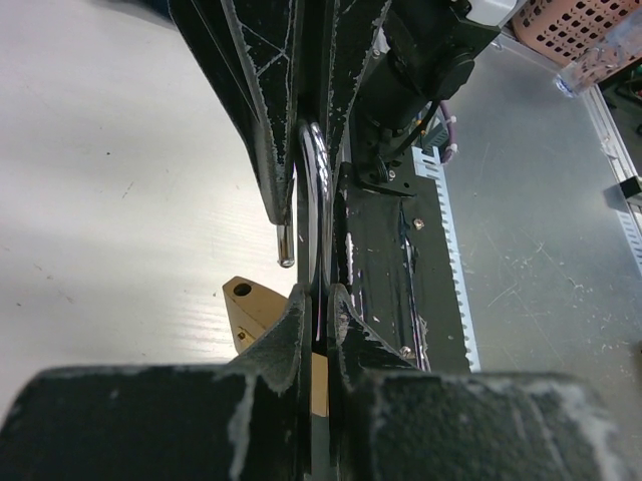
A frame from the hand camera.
Q: What's the 3D distance the spot at x=205, y=225 to the spot at x=457, y=368?
A: 239mm.
Q: Which of the spot at x=275, y=139 and the spot at x=97, y=283 is the camera farther from?
A: The spot at x=97, y=283.
Q: What distance separates the spot at x=262, y=49 from the camera?
A: 84mm.
Q: i need the depth for the spot at x=564, y=104
A: 655mm.
Q: What distance separates the spot at x=448, y=18 from the spot at x=564, y=104?
A: 492mm.
Q: Can you see whether the spot at x=457, y=368 or the spot at x=448, y=18 is farther from the camera?
A: The spot at x=457, y=368.
Q: Can you measure the spot at x=275, y=139 to the spot at x=97, y=283?
A: 200mm.
